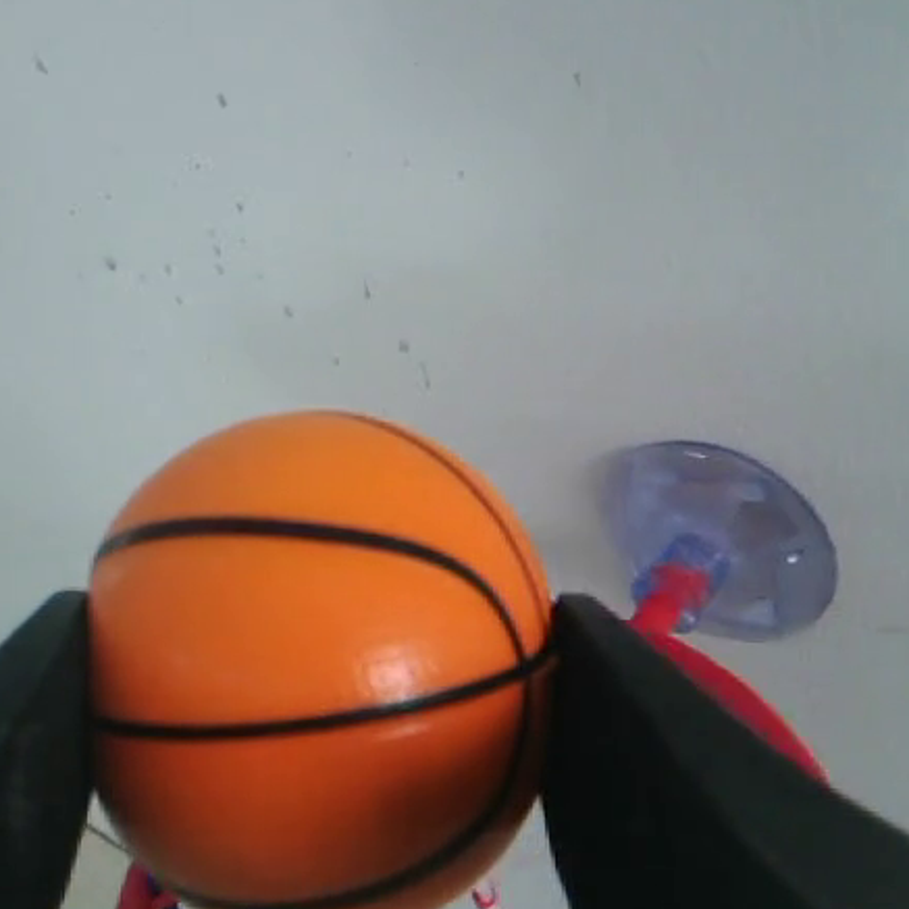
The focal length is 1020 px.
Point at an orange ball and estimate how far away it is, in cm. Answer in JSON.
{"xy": [323, 612], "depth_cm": 9.7}
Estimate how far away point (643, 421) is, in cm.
17.8
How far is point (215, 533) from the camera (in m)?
0.103
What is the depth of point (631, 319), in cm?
17.0
